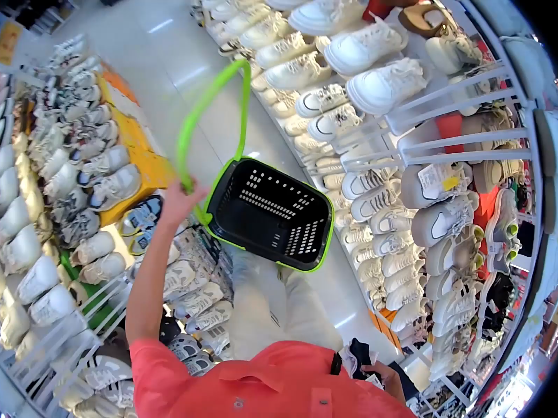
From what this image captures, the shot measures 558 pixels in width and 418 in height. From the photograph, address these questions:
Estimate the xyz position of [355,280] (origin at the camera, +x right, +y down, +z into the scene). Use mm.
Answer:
(543, 493, 1370)

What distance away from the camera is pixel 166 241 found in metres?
0.359

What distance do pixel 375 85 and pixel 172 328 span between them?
982 millimetres

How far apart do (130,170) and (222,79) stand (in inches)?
18.02

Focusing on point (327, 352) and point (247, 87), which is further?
point (247, 87)

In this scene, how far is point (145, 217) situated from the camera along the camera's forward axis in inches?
27.11

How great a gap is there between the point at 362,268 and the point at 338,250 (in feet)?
0.672

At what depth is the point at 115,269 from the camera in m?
0.592

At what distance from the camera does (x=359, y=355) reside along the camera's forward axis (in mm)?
481

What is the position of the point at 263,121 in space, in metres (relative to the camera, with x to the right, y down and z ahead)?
(-0.084, -0.530, 1.224)

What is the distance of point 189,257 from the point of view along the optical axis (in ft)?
2.330

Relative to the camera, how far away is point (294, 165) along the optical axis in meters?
1.281

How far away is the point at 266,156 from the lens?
4.358 ft

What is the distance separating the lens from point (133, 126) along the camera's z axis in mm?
791

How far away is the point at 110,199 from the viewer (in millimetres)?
554

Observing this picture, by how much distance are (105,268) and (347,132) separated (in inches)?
39.56

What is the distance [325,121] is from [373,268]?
3.194 ft

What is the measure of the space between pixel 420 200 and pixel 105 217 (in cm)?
100.6

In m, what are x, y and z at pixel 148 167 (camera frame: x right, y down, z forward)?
(-0.533, -0.175, 0.752)
